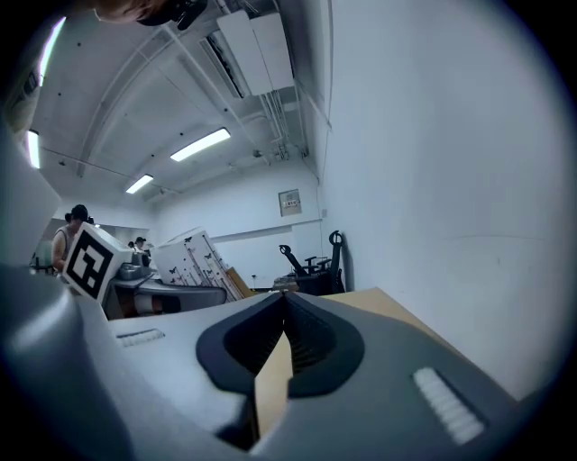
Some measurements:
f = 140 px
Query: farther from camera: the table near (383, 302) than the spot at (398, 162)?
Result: yes
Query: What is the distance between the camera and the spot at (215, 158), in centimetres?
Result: about 275.7 cm
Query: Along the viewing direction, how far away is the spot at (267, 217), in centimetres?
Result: about 295.9 cm
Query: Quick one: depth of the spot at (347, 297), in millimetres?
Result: about 653 mm
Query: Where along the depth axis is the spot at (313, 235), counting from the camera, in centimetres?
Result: about 275.2 cm
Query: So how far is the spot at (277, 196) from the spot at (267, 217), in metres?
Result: about 0.502 m
